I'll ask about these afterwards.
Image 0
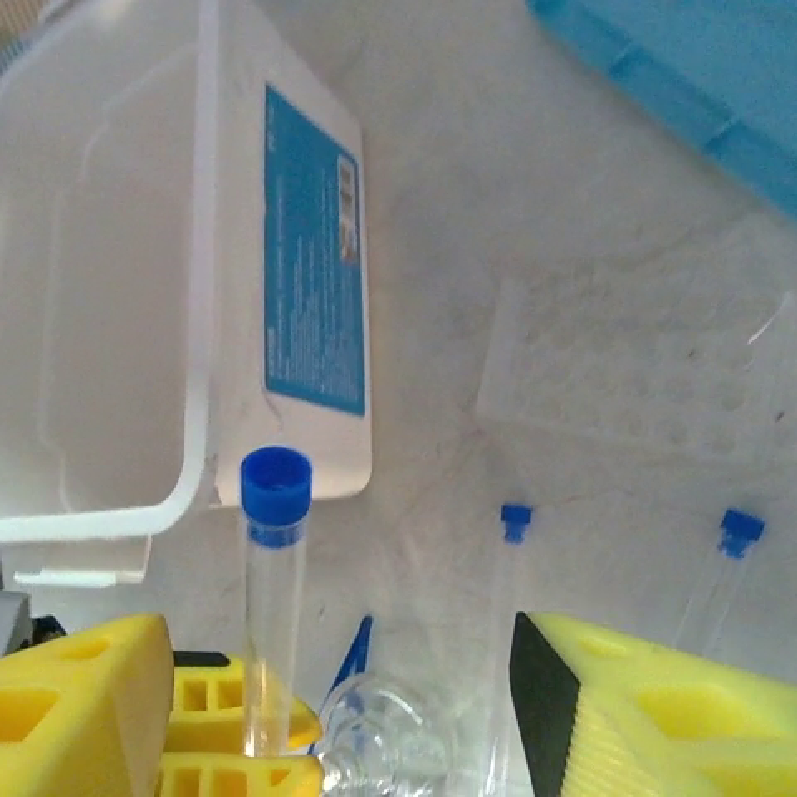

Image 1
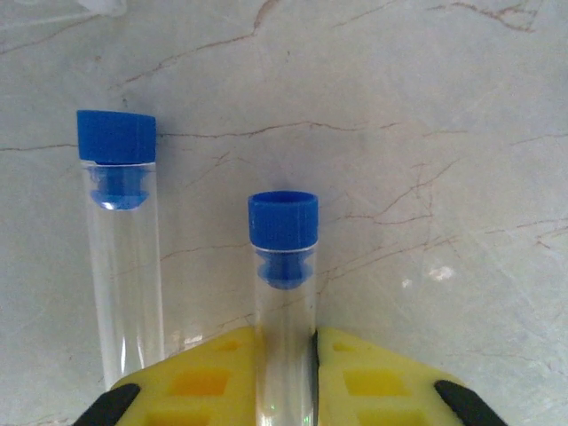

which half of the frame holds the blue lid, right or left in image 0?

Left.

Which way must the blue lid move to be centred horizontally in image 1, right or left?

Right.

